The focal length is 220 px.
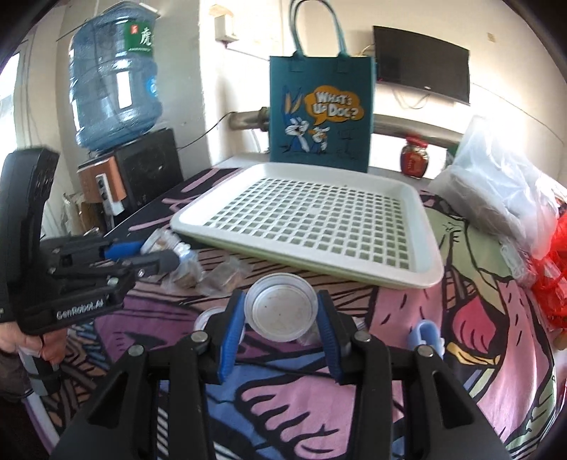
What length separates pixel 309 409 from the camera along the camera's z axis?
112 millimetres

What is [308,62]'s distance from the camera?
390 mm

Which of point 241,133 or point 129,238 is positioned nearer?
point 129,238

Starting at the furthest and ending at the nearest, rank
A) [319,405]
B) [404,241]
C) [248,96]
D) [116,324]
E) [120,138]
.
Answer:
[248,96]
[120,138]
[404,241]
[116,324]
[319,405]

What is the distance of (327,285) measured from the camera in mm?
207

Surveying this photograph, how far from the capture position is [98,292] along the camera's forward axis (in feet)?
0.287

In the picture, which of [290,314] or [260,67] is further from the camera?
[260,67]

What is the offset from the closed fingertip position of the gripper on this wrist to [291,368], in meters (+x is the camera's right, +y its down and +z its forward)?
(0.006, 0.059, 0.011)

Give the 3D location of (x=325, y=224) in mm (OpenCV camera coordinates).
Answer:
(57, -19, 276)

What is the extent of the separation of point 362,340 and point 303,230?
19.9 cm

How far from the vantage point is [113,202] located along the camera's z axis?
39.6 centimetres

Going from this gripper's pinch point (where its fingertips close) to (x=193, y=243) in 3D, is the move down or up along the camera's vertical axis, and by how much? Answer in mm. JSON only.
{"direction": "up", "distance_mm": 30}

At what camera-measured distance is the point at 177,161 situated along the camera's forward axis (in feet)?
1.809

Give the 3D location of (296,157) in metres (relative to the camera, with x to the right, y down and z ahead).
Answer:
(0.041, -0.207, 0.527)

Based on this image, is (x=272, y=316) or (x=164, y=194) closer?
(x=272, y=316)

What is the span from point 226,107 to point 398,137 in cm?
51.4

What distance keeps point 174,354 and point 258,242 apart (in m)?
0.146

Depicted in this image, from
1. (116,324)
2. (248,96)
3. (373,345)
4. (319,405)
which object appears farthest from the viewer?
(248,96)

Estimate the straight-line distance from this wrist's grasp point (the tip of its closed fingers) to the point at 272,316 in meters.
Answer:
0.013

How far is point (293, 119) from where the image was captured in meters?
0.481

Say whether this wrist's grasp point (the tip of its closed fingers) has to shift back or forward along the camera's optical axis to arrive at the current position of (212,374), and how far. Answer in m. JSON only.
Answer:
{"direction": "back", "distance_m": 0.067}

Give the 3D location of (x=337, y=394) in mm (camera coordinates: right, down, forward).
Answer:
(40, 108, 120)

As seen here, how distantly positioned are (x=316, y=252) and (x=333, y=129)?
15.69 inches

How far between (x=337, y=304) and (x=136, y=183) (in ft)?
1.624

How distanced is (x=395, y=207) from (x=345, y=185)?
0.328 ft

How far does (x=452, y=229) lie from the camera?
0.272 meters

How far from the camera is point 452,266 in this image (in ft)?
0.685
